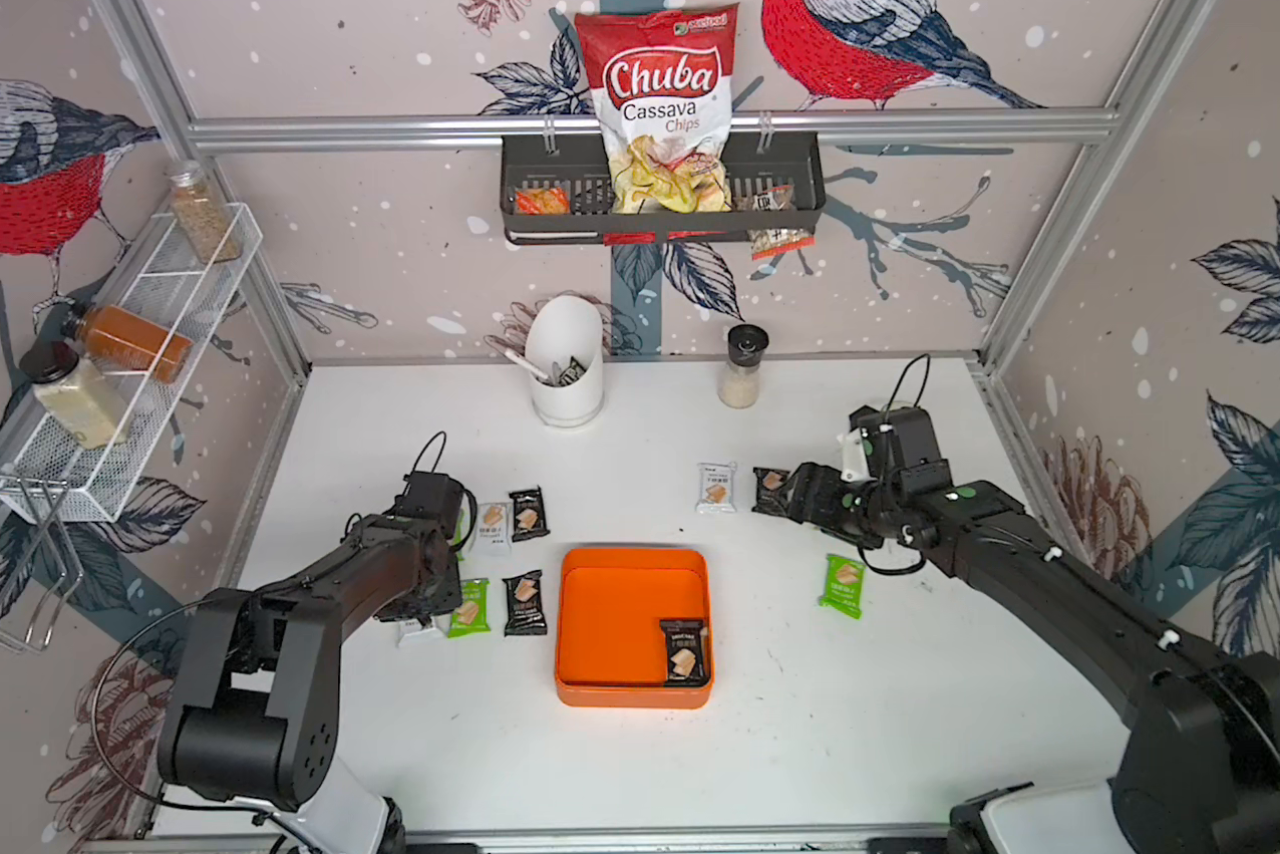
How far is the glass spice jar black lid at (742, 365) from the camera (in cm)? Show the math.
Edge pixels: (735, 407), (750, 323)
Real size ≈ 13.5 cm
Apparent size = √((750 - 735)² + (407 - 323)²) = 85 px
Focal length ≈ 730 px
Distance from the camera = focal length × real size / apparent size = 730 × 13.5 / 85 = 115.9 cm
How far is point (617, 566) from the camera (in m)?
0.948
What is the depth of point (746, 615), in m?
0.929
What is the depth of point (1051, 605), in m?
0.523
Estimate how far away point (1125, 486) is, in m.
0.965
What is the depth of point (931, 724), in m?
0.865
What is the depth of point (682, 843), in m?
0.777
